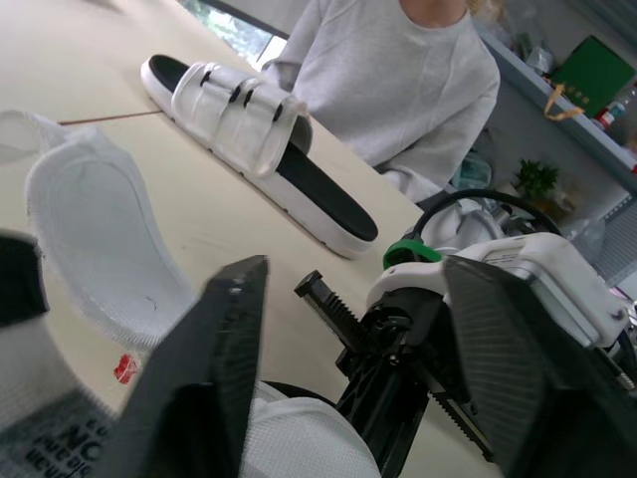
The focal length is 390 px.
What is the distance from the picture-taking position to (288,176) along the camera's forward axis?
339mm

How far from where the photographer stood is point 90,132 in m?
0.105

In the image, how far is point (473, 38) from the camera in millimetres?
666

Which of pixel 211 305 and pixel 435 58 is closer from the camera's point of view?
pixel 211 305

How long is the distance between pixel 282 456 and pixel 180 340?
5.7cm

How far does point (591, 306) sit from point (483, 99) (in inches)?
25.69

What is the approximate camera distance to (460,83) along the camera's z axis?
680 mm

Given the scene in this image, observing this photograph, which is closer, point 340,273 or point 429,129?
point 340,273

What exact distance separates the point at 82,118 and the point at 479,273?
0.264 metres

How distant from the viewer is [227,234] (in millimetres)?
267

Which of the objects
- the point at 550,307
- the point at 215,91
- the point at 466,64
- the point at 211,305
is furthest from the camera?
the point at 466,64

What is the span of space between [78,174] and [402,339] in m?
0.136

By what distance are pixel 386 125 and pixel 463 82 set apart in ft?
0.493

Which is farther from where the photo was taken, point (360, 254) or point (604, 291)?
point (360, 254)

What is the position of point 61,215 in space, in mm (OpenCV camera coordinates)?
(-62, -6, 94)

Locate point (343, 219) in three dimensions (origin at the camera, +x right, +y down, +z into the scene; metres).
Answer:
(0.022, -0.018, 0.354)

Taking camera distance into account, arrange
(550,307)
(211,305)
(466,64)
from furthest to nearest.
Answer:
(466,64) > (550,307) > (211,305)

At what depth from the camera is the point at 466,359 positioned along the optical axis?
0.089m

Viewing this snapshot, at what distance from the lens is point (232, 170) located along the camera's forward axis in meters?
0.332

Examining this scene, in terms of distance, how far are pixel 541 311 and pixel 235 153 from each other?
291mm

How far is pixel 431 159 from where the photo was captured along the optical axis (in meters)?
0.740

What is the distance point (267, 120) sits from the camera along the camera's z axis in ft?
1.061

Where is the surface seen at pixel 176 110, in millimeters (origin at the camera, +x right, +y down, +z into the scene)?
(-116, -105, 317)
